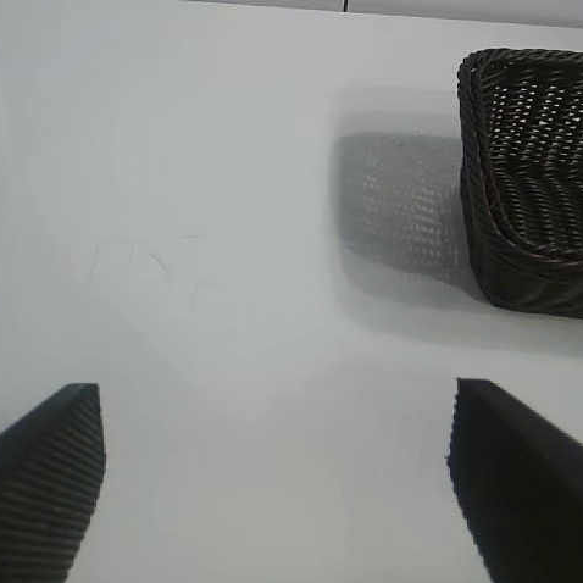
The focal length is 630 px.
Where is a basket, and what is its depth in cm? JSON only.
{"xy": [564, 176], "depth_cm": 50.9}
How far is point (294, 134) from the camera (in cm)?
53.6
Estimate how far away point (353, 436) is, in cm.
37.0
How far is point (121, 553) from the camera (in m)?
0.322
